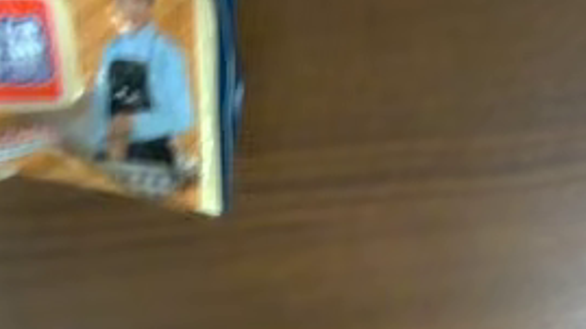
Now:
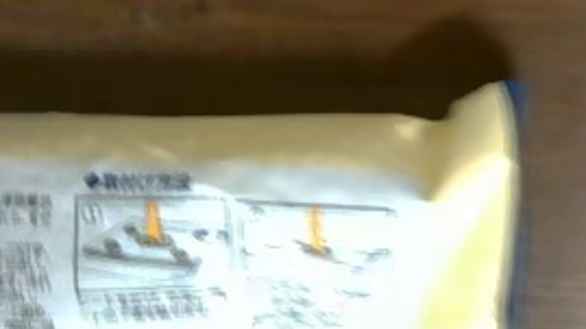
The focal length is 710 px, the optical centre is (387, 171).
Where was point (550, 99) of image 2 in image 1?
out of view
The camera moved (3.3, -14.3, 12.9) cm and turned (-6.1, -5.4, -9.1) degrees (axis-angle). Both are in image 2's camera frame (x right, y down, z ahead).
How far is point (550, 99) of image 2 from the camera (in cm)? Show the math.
Match in image 1: out of view, so can't triangulate
Depth by eye ≈ 15.2 cm
